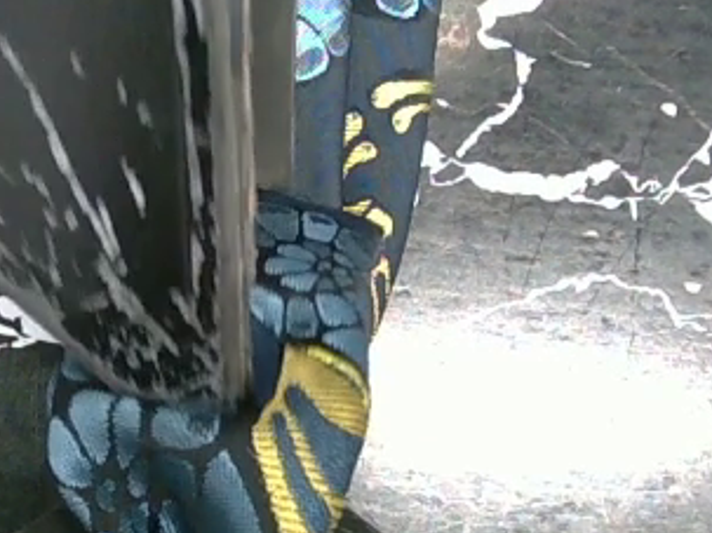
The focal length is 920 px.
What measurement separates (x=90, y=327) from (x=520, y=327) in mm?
90

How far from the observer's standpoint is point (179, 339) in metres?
0.089

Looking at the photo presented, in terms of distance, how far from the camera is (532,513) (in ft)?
0.506

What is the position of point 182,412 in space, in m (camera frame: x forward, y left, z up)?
(0.095, 0.018, -0.015)

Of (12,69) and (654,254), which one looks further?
(654,254)

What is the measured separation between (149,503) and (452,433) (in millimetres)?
75

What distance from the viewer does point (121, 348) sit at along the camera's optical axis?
0.090 metres

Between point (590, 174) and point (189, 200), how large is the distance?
10.3 cm

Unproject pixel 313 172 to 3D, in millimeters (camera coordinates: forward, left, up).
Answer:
(148, 7, 15)

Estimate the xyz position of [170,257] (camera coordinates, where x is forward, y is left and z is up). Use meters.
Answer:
(0.084, 0.017, 0.001)

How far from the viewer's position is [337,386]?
10.3 cm

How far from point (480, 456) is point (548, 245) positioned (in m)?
0.038

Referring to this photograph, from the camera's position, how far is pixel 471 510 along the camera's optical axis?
0.153 m

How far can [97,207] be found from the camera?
81 millimetres

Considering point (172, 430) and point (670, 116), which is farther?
point (670, 116)

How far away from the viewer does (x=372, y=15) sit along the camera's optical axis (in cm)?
16.1

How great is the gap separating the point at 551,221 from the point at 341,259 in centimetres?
5.6

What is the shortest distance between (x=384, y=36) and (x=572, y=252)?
49 mm

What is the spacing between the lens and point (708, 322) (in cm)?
16.4

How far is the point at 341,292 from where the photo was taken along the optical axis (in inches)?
4.49

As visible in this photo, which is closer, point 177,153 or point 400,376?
point 177,153
